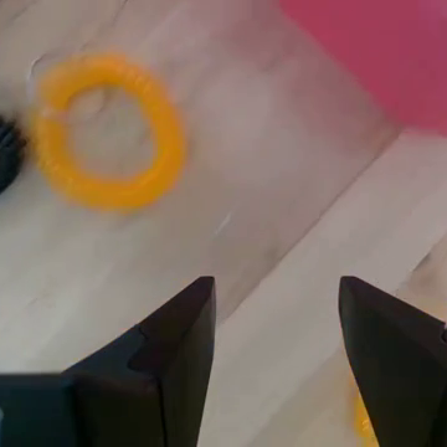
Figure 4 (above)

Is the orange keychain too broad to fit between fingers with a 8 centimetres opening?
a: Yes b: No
b
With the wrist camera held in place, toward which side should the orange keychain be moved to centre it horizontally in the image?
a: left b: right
b
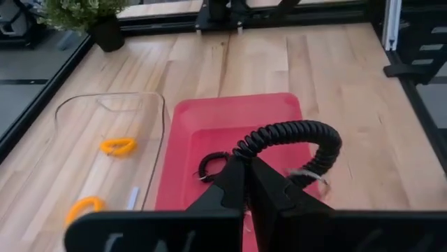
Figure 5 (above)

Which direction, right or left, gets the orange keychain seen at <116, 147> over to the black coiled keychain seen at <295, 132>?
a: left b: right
b
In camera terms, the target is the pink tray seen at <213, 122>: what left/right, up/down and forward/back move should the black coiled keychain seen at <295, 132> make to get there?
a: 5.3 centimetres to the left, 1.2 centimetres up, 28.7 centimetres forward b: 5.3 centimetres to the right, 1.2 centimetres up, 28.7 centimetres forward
a
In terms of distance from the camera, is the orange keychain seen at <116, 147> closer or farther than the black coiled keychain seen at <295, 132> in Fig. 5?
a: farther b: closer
a
